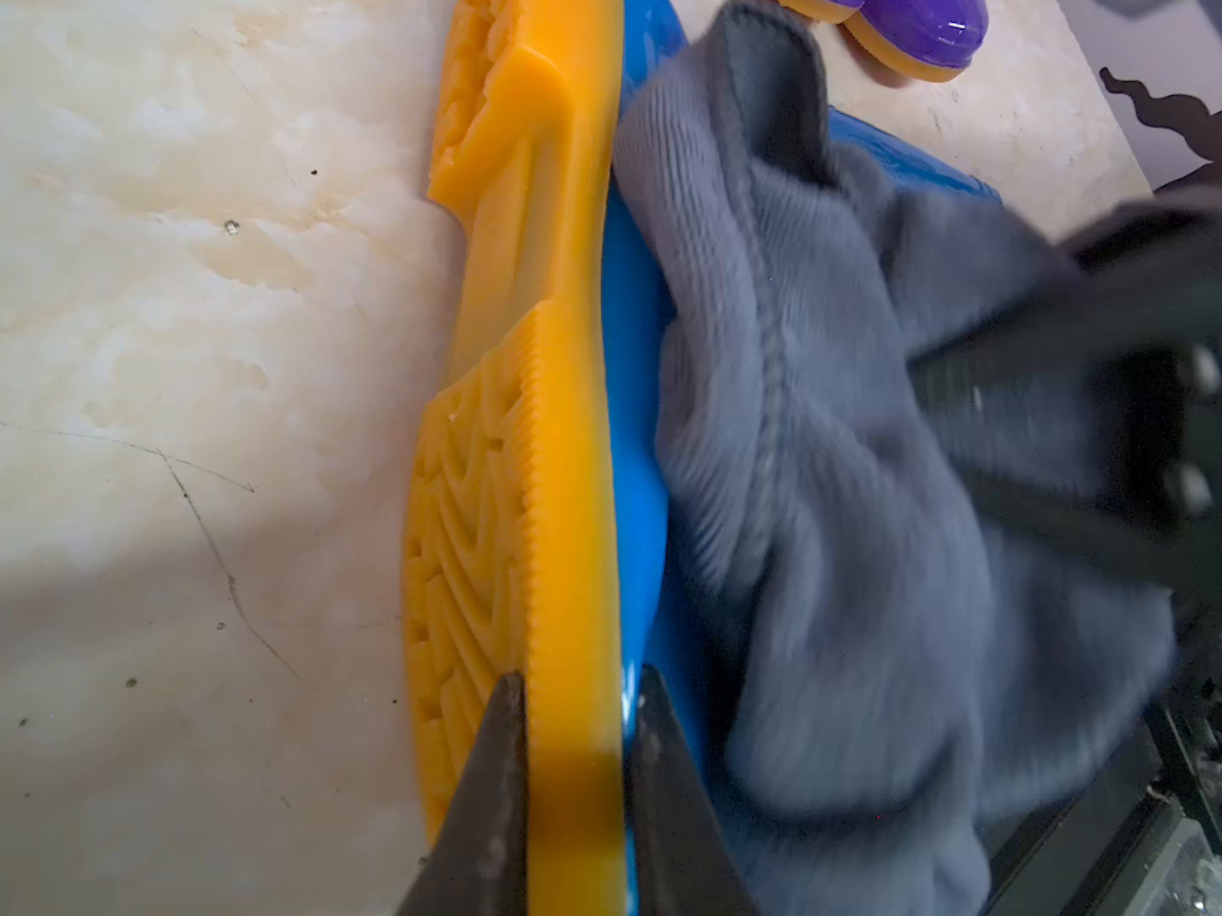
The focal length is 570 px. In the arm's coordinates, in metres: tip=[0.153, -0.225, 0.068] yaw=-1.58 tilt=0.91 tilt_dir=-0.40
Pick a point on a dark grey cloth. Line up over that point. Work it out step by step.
Dark grey cloth: pixel (849, 471)
Where the gripper would land: (565, 713)
Gap right in the picture ~ 0.040 m
Gap up in the picture ~ 0.035 m
Picture right, in the arm's axes = (cos(yaw), sin(yaw)) = (cos(-1.58), sin(-1.58)) = (-0.009, -1.000)
Picture up, in the arm's axes = (-sin(yaw), cos(yaw)) = (1.000, -0.009)
Move = gap right * picture right + gap up * picture up = 0.040 * (-0.009, -1.000) + 0.035 * (1.000, -0.009) = (0.035, -0.040) m
Target = tip + move = (0.153, -0.225) + (0.035, -0.040) = (0.188, -0.265) m
Distance to move = sqrt(0.035**2 + (-0.040)**2) = 0.053 m
Lined up to begin with (within 0.02 m)? 0.053 >= 0.02, so no
